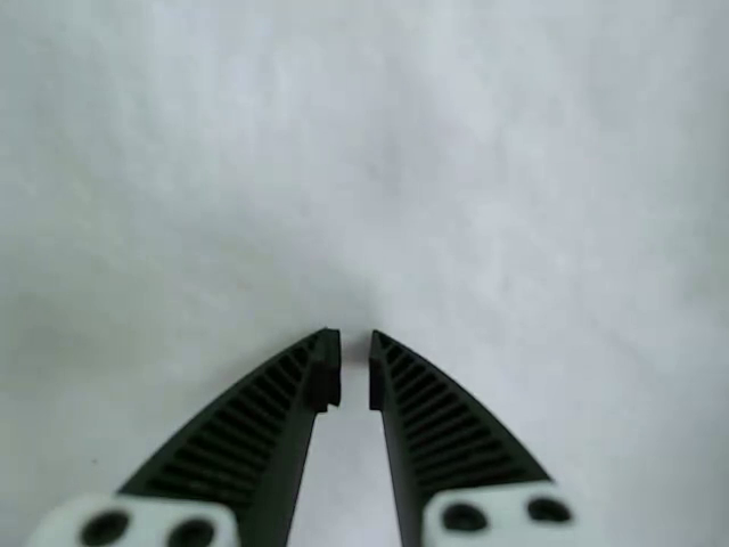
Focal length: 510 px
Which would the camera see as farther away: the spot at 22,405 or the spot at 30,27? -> spot at 22,405
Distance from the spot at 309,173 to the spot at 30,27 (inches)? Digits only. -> 2.7
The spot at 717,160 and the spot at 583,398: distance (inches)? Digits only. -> 2.4
